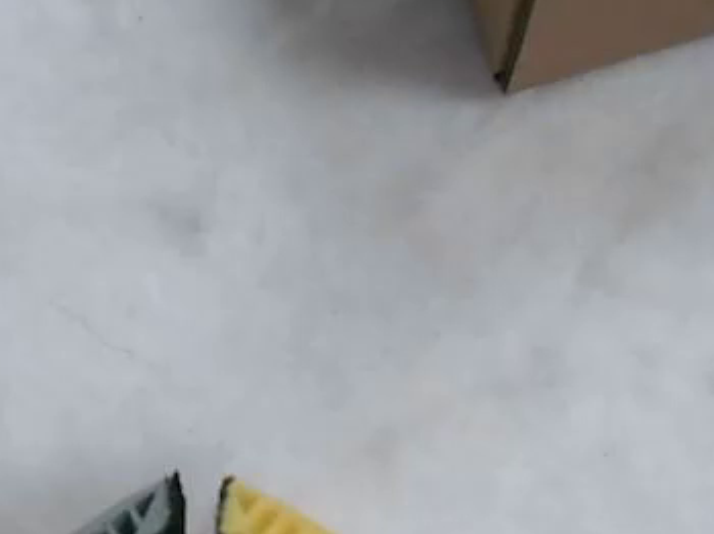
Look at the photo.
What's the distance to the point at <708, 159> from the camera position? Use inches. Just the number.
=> 6.1
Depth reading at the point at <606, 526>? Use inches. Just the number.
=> 5.6
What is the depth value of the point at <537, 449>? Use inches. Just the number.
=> 5.7
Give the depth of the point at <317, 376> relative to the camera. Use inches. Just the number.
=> 5.8
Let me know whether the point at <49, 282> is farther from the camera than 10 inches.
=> nope
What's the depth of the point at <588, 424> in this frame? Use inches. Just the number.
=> 5.7
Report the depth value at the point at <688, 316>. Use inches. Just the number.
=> 5.9
